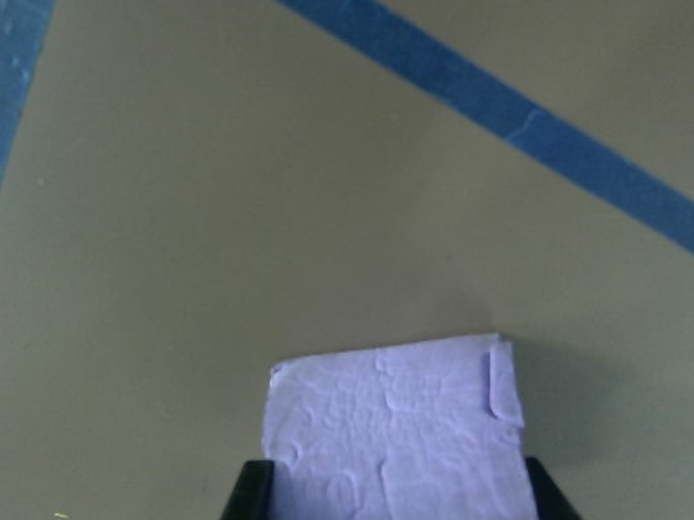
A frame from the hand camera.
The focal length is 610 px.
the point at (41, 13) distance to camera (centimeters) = 12.1
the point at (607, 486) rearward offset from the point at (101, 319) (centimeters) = 2.7
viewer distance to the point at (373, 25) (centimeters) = 11.9
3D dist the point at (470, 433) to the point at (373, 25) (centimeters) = 8.7
